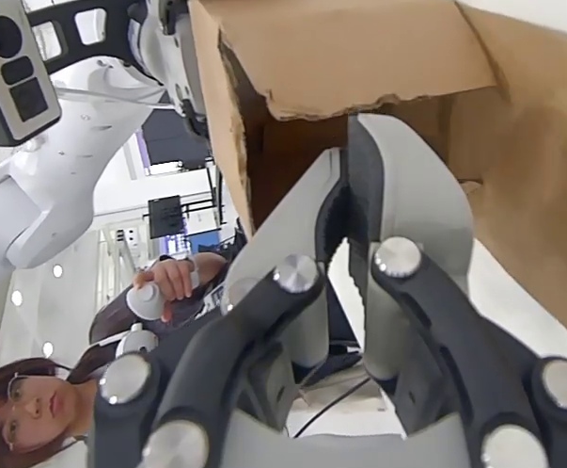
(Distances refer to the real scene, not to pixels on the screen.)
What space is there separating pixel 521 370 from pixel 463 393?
0.013 meters

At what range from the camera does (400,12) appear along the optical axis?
13.1 centimetres

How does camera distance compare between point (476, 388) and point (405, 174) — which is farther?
point (405, 174)

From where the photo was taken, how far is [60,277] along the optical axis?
20.576ft

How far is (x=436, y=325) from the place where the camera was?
75 mm

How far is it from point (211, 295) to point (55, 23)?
77.6 centimetres

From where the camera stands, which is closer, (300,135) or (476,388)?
(476,388)

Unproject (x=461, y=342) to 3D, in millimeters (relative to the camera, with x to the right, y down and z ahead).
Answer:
(28, 17, 72)

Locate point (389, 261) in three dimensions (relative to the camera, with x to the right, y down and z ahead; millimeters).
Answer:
(19, 5, 84)

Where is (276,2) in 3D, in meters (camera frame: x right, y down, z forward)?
(-0.005, -0.082, 0.151)

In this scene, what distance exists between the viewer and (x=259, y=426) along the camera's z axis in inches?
2.76

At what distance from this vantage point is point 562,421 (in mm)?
64

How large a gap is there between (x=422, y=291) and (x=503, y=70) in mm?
77

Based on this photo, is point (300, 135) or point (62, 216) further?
point (62, 216)

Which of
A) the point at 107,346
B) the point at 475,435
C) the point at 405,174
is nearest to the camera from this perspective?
the point at 475,435

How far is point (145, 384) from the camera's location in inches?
3.10

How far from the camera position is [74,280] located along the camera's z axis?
6.239m

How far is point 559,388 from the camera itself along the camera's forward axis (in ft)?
0.219

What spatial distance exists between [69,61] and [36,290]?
6562 millimetres

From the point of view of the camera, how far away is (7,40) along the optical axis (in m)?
0.209

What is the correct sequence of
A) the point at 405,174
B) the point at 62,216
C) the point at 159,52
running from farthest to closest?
1. the point at 62,216
2. the point at 159,52
3. the point at 405,174

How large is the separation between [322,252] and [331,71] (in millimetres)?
55

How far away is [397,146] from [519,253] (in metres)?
0.064
